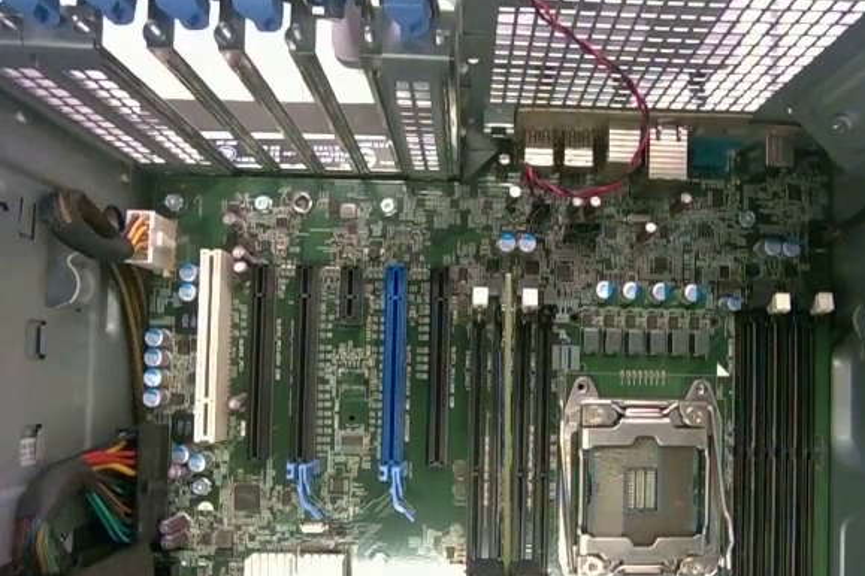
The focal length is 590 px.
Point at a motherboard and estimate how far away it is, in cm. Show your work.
Position in the image: (416, 381)
Endpoints: (171, 434), (827, 420)
Span in pixels = sqrt((827 - 171)**2 + (434 - 420)**2) = 656 px
Real span ~ 30.7 cm
Depth = focal length * real span / span in pixels = 590 * 30.7 / 656 = 27.6 cm
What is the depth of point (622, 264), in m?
0.278
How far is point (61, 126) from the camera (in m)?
0.219
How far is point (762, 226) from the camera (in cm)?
28.1
